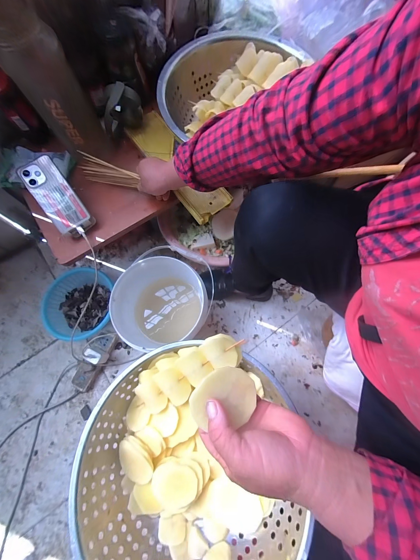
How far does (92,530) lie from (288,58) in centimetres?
92.1

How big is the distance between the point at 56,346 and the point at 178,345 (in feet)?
1.71

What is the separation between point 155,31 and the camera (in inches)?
19.08

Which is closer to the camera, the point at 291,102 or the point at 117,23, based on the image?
the point at 291,102

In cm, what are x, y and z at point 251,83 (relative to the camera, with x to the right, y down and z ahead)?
(9.4, -44.7, 48.3)

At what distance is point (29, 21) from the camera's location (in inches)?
12.98

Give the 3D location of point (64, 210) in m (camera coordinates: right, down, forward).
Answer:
(-0.320, -0.154, 0.468)

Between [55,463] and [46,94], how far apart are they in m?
0.86

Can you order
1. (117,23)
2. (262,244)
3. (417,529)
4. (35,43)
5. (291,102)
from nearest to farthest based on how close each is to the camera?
1. (417,529)
2. (291,102)
3. (262,244)
4. (35,43)
5. (117,23)

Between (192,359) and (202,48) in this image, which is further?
(202,48)

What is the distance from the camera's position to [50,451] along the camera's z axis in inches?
22.93

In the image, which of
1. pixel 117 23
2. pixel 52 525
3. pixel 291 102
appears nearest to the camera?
pixel 291 102

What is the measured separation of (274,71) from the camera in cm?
47.6

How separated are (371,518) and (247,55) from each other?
0.78m

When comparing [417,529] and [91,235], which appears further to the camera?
[91,235]

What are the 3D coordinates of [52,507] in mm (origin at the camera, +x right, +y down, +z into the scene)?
(-404, 583, 544)

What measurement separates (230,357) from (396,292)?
246 mm

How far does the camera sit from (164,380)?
357 mm

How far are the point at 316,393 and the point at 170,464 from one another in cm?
45.7

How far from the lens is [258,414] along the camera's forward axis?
24.3 centimetres

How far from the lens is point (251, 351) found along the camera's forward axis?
65.7 centimetres

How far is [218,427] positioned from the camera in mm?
196

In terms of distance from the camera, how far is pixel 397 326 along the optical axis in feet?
0.59
